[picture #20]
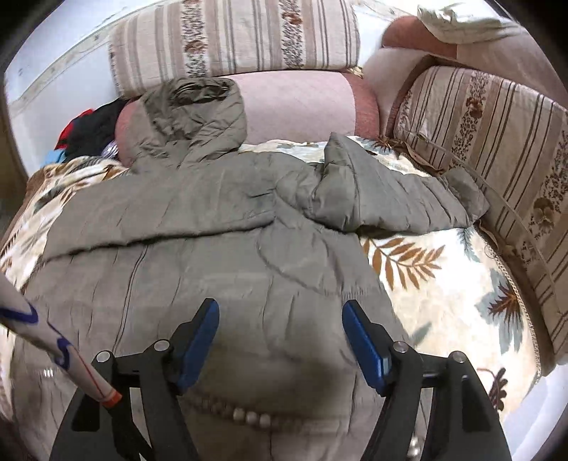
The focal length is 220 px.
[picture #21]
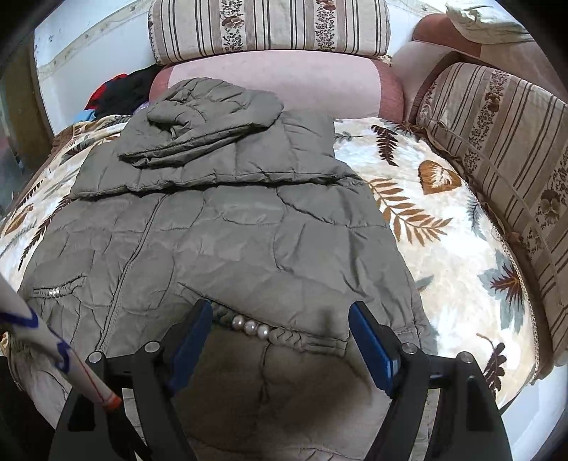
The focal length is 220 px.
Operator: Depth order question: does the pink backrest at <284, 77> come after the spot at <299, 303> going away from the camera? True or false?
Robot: true
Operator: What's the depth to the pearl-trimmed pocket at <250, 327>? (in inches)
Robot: about 5.7 inches
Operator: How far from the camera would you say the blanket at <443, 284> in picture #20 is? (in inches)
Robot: about 8.9 inches
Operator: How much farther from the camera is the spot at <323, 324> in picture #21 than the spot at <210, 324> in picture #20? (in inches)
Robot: 2.0 inches
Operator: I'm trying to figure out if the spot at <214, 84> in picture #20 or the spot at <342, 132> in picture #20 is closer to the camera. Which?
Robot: the spot at <214, 84> in picture #20
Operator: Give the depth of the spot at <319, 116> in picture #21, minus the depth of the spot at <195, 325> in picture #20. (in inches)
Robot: 9.1 inches
